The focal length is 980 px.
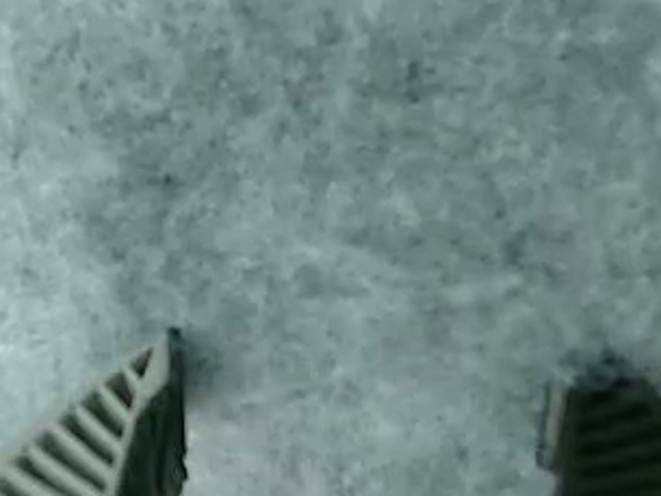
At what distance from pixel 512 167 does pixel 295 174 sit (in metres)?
0.024

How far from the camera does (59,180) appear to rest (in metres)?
0.107

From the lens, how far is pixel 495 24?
107 millimetres

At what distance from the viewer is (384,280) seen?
0.375 feet

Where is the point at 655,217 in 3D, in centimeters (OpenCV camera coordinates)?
(3.7, -0.3, 11.5)

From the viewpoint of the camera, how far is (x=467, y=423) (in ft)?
0.399

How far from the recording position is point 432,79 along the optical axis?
0.353 feet

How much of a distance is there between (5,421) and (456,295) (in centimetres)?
5.5

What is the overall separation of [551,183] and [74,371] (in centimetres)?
5.9

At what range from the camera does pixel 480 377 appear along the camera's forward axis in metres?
0.120

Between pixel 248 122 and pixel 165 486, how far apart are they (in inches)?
1.56

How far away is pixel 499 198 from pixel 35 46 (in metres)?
0.054

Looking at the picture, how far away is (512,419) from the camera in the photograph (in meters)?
0.122

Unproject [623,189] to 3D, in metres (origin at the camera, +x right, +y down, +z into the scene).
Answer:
(0.033, -0.007, 0.113)

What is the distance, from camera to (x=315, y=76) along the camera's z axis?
0.106 m

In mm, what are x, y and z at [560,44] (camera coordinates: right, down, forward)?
(25, -22, 108)

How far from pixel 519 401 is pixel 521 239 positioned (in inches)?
0.81

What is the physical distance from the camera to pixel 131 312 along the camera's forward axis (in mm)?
112
